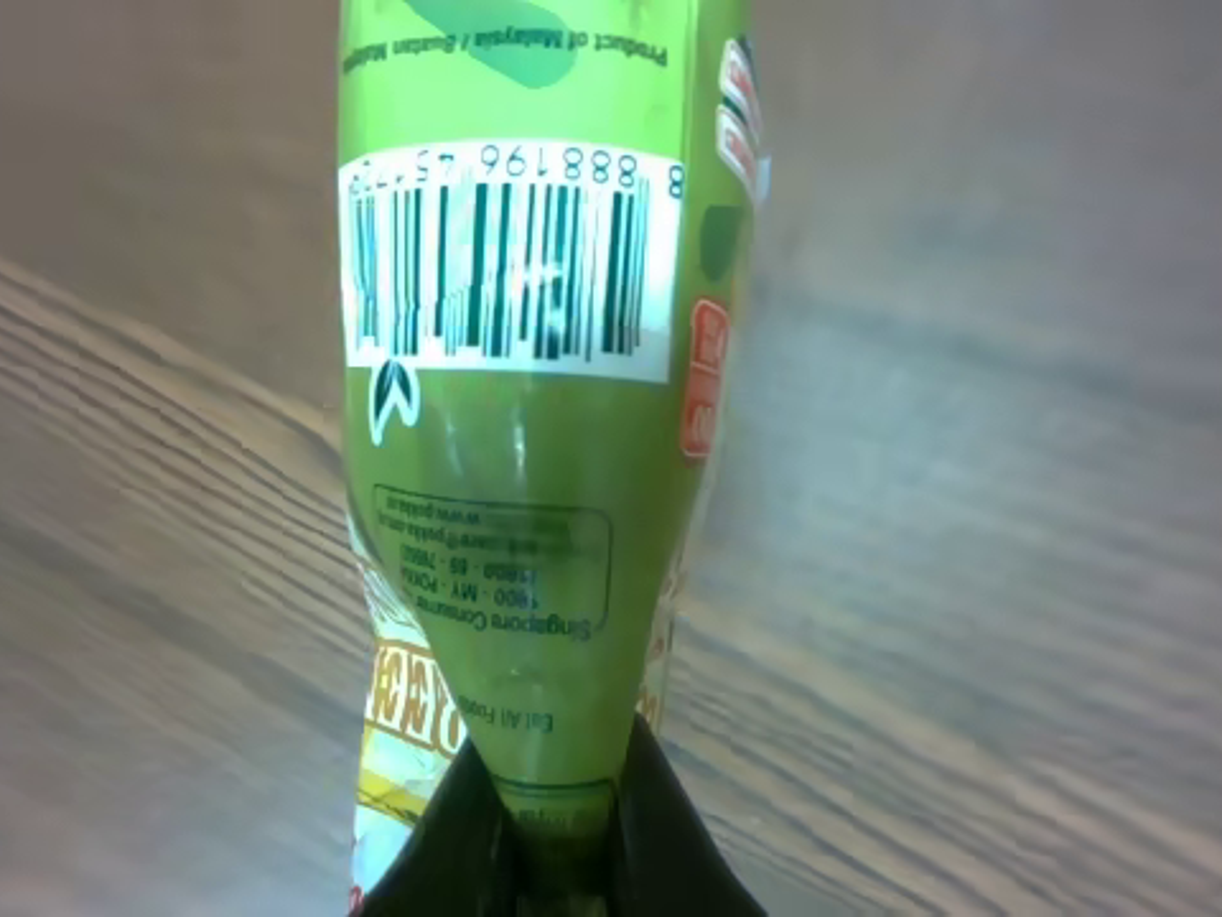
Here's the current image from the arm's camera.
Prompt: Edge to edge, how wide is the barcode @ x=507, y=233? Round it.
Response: 2 cm

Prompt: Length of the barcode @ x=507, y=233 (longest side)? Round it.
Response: 3 cm

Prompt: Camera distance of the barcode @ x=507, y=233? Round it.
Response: 7 cm

